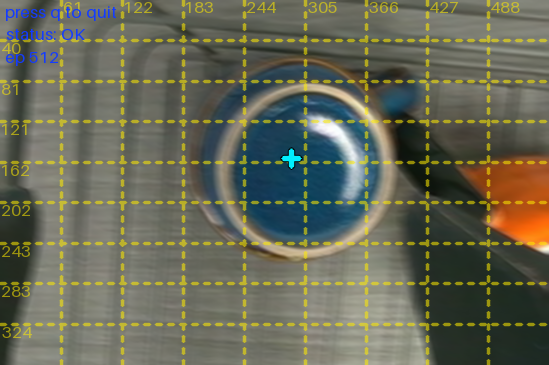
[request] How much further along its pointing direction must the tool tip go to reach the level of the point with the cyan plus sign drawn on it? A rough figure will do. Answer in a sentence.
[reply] Projected onto the approach axis, the distance from the fingertips to the point with the cyan plus sign drawn on it comes to 0.03 meters.
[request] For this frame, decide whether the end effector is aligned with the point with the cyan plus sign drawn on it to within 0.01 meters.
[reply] no
